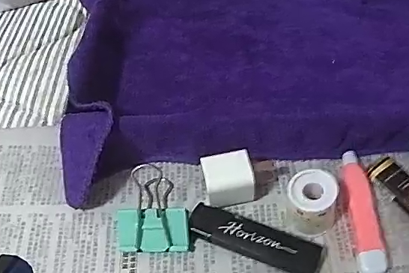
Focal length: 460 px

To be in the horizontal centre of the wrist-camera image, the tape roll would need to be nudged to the left.
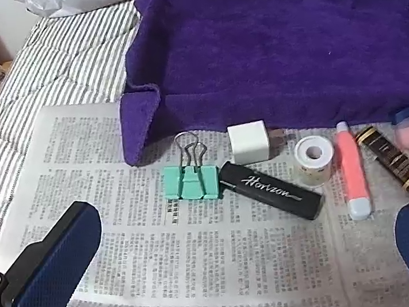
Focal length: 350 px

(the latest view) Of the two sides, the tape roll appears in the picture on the right.
